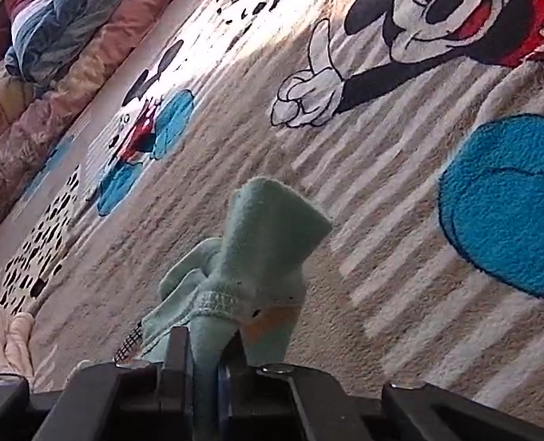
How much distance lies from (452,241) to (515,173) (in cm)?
4.1

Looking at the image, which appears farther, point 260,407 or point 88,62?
point 88,62

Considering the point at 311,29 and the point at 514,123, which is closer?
the point at 514,123

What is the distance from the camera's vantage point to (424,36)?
35.0cm

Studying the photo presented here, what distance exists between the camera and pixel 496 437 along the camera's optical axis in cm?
7.6

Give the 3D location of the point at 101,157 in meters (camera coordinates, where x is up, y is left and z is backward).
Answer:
(0.095, 0.257, -0.870)

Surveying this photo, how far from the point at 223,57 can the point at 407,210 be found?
0.417m

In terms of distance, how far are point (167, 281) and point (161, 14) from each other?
0.880 m

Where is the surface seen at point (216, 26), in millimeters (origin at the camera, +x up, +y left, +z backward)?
(246, 67, -726)

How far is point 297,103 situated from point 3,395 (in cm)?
37.7

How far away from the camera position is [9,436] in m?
0.075

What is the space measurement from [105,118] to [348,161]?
0.728 metres

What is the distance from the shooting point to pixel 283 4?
0.584 metres

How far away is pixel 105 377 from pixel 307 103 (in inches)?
14.08

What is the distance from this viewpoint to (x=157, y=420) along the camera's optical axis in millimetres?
89

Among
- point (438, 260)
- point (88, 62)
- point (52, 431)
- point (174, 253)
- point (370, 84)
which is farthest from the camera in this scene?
point (88, 62)

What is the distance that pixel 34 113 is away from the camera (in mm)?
1238

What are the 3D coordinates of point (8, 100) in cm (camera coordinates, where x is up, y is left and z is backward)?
(28.3, 61.9, -129.2)

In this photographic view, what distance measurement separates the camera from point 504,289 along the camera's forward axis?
218 millimetres

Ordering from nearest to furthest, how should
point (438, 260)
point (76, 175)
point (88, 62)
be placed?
point (438, 260)
point (76, 175)
point (88, 62)

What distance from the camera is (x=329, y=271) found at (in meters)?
0.312

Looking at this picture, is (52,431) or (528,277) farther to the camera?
(528,277)

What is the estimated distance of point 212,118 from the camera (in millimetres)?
555
